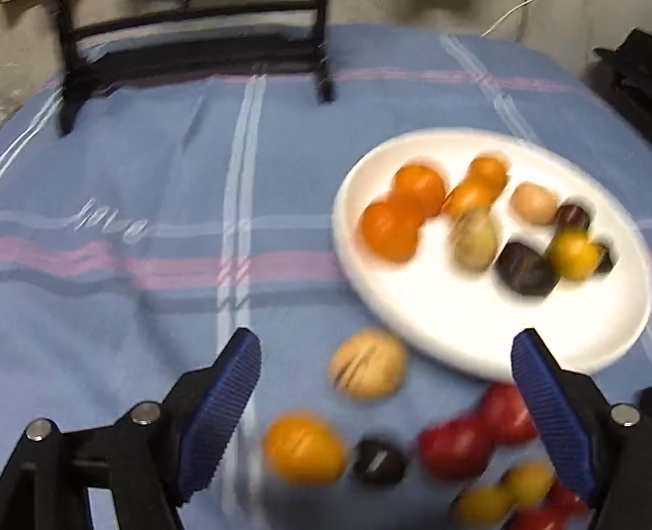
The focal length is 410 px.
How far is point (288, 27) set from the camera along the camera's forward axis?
1.990ft

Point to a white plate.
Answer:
(517, 328)

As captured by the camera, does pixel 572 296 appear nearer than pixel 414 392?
No

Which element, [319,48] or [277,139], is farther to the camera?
[319,48]

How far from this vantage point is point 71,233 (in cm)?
29.2

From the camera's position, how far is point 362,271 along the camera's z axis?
25.1cm

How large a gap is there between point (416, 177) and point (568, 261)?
130 millimetres

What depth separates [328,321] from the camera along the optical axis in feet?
0.852

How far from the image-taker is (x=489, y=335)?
0.246 metres

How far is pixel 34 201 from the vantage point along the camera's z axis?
32.0 centimetres

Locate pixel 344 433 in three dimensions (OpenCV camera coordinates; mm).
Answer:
(8, 95, 214)

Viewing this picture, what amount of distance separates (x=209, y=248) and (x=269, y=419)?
0.136 meters

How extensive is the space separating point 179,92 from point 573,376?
0.502m

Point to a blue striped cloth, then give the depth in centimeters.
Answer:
(120, 235), 29.8 centimeters

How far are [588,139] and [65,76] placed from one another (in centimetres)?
65.8

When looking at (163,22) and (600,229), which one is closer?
(600,229)

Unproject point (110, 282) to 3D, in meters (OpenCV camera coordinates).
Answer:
(-0.153, 0.015, 0.259)

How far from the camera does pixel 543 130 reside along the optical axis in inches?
16.09

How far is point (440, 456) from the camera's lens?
178 mm
